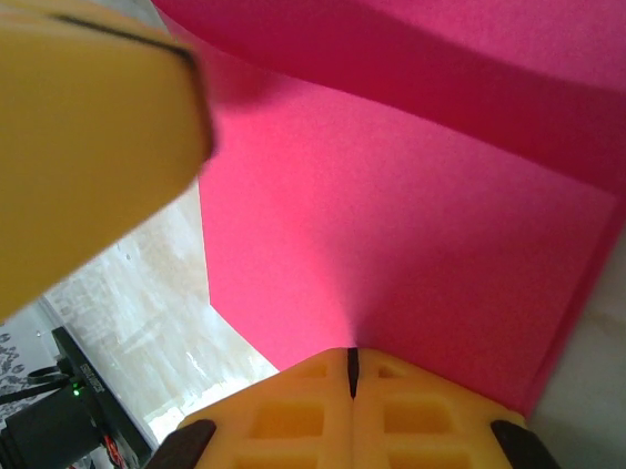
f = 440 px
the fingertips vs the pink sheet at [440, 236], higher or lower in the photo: lower
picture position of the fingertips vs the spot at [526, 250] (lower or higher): lower
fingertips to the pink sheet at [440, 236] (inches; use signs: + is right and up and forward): +0.5, +1.6, -0.4
